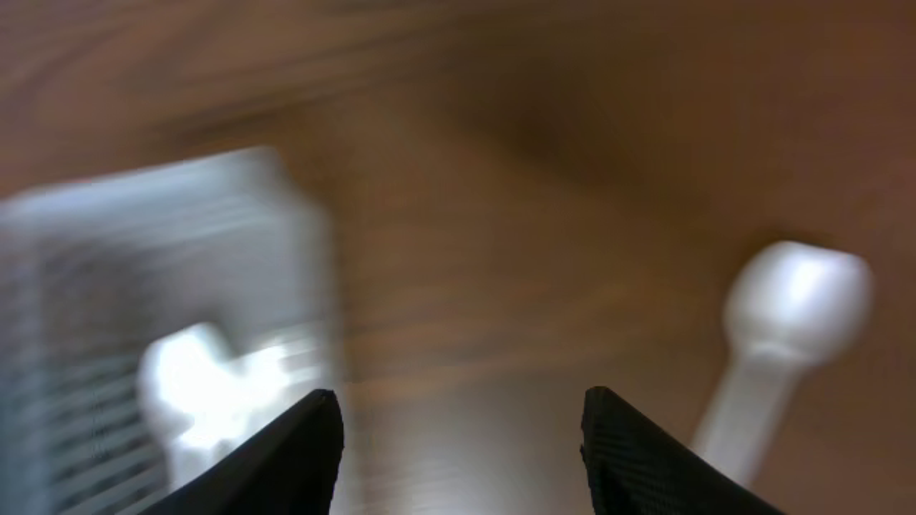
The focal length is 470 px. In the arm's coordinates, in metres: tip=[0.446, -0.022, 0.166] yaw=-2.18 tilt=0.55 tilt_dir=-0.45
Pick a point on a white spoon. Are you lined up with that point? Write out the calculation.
White spoon: at (796, 308)
Spot straight below the gripper: (483, 350)
Offset right in the picture ≈ 0.173 m
Offset up in the picture ≈ 0.027 m
Picture right, in the arm's axes = (cos(yaw), sin(yaw)) = (cos(-2.18), sin(-2.18)) = (-0.572, -0.820)
Picture up, in the arm's axes = (-sin(yaw), cos(yaw)) = (0.820, -0.572)
Move = offset right × picture right + offset up × picture up = 0.173 × (-0.572, -0.820) + 0.027 × (0.820, -0.572) = (-0.077, -0.157) m
Goal = tip + move = (0.446, -0.022) + (-0.077, -0.157) = (0.369, -0.179) m
Length of the move = √((-0.077)² + (-0.157)²) = 0.175 m
Lined up (within 0.02 m)? 0.175 ≥ 0.02, so no
